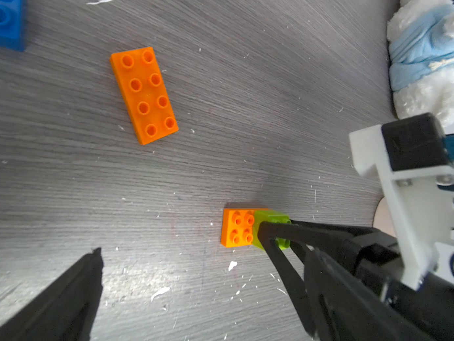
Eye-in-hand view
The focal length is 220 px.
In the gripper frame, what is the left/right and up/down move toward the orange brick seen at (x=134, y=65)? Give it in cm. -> left 4.7 and up 6.3
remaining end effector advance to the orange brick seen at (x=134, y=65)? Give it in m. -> 0.103
